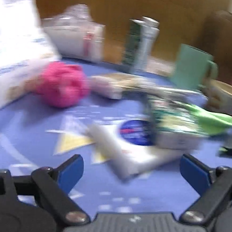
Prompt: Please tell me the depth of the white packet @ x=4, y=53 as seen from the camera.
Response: 0.200 m

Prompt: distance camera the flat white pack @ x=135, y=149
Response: 0.193 m

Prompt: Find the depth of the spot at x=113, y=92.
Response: 0.276 m

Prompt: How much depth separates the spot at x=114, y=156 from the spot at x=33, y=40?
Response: 0.064 m

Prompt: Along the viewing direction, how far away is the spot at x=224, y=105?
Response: 0.324 m

